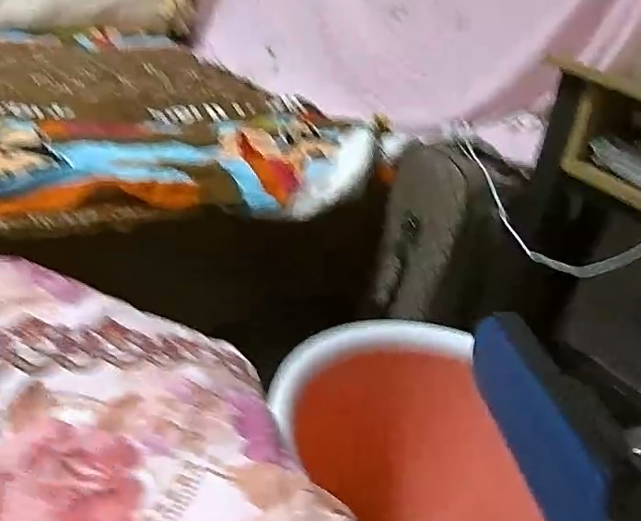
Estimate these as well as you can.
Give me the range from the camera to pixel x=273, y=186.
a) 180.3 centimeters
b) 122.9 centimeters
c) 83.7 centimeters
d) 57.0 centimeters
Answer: c)
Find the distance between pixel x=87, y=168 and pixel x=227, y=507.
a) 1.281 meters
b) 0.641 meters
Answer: b)
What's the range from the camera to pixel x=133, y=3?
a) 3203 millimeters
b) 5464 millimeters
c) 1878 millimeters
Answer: c)
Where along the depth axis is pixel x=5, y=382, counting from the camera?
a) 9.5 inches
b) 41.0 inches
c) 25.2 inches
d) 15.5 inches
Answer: a)
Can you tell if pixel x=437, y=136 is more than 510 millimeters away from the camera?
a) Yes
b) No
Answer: a)
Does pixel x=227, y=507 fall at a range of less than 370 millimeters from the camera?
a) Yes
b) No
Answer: a)
